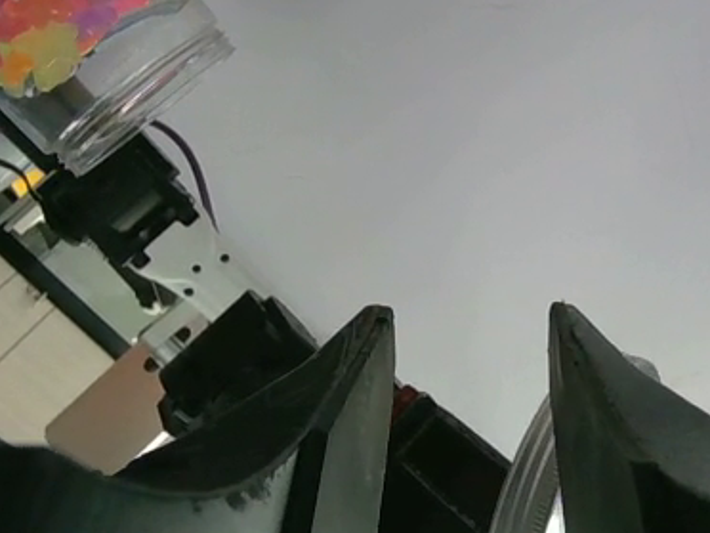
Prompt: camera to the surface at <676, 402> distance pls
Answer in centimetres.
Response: Roughly 8.9 cm

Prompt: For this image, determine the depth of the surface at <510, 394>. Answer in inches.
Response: Roughly 39.3 in

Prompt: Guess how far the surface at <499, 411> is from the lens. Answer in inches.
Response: Roughly 40.2 in

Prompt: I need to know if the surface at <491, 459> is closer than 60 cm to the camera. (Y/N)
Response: Y

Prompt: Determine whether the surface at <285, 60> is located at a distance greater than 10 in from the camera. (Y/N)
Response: Y

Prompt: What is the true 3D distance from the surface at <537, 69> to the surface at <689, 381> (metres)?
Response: Roughly 0.452 m

